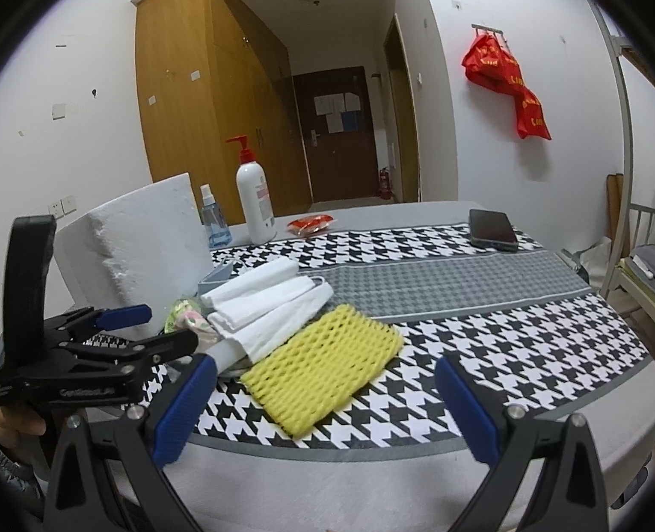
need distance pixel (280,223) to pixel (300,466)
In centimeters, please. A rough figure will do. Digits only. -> 50
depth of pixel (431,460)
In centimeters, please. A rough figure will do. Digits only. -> 11
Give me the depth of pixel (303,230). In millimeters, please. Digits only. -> 452
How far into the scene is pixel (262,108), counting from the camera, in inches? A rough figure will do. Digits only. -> 78
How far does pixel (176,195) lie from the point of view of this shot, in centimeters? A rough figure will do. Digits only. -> 29
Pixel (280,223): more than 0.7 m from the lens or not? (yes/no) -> no
